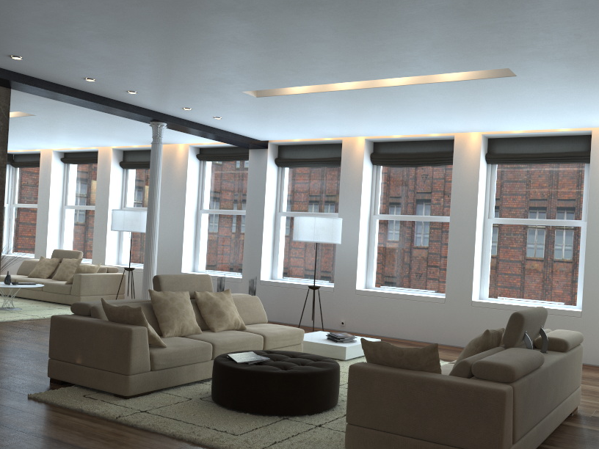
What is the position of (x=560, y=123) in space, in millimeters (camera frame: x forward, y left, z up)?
(7931, -3215, 1244)

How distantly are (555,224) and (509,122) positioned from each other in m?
1.68

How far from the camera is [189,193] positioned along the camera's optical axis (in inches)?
476

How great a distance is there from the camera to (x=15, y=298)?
39.9ft

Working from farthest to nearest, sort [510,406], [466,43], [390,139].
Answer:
[390,139]
[466,43]
[510,406]

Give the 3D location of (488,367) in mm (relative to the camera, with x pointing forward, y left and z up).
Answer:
(3798, -1122, -852)

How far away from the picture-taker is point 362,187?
32.9 feet

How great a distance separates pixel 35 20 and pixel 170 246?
23.2 ft

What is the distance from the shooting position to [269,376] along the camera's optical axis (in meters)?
4.88

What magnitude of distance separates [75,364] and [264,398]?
68.4 inches

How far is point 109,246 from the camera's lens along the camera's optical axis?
43.2 ft

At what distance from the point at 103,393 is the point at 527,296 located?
19.5ft

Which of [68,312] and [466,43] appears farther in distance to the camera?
[68,312]

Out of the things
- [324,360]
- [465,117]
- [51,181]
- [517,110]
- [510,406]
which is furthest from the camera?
[51,181]

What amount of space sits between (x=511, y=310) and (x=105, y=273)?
23.4 ft

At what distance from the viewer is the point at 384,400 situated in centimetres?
394

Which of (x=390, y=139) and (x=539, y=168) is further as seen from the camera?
(x=390, y=139)

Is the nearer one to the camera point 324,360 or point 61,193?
point 324,360

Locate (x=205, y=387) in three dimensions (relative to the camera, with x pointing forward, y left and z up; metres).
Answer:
(5.75, 0.83, -1.44)

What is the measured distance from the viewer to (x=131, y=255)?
13175mm

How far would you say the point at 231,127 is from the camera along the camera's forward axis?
32.1ft

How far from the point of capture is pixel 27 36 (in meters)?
5.82

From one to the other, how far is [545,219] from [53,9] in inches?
261
